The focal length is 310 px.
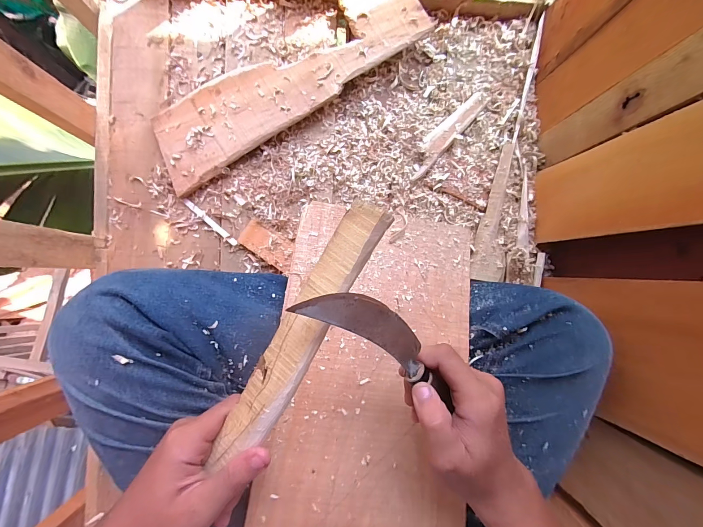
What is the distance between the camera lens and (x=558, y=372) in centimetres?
31.6

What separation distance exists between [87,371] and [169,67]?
1.547 feet

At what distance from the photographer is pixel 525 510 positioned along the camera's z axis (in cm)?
22.0

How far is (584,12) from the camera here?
0.42 m

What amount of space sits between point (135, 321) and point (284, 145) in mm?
353

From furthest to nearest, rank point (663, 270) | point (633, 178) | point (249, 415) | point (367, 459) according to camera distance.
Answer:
point (663, 270)
point (633, 178)
point (367, 459)
point (249, 415)

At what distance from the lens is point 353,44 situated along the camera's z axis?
1.572ft

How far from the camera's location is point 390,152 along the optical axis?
0.52m

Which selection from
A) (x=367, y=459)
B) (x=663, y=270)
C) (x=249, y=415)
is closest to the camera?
(x=249, y=415)

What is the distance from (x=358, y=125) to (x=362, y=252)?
407 millimetres

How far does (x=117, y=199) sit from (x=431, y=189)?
49.5 cm

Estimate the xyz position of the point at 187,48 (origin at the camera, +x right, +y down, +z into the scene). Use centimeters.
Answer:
(-26.2, -34.3, 50.2)

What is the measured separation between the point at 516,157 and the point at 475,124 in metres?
0.08

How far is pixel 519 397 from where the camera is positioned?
318 mm

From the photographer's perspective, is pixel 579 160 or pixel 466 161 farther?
pixel 466 161

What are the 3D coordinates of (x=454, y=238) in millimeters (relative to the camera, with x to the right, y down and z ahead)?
(119, -29, 364)

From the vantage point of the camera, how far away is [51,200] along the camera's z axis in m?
0.80

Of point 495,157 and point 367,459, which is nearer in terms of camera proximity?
point 367,459

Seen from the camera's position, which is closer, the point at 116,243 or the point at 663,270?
the point at 663,270

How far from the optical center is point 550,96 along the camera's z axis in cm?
49.5

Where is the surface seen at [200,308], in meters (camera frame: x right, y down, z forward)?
(-0.136, 0.040, 0.284)

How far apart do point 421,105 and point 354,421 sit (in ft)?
1.57

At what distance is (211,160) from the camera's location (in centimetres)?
48.2
